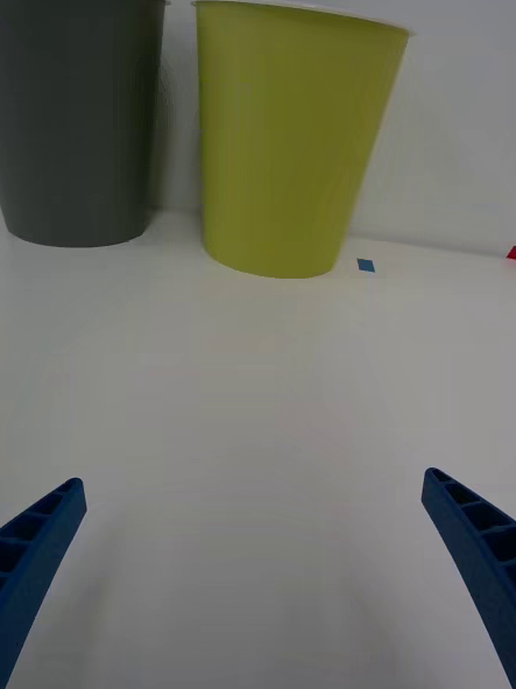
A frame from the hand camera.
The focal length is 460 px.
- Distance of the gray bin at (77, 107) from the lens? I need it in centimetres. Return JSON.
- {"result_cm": 41.0}
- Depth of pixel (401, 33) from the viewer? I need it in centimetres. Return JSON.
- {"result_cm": 37.9}
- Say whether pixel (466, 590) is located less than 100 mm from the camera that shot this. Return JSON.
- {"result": false}
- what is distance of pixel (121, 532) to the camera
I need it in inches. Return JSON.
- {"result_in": 8.3}
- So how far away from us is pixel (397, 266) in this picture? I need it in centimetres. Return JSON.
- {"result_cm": 56.0}
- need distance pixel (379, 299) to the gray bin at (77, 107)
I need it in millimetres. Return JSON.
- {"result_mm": 336}
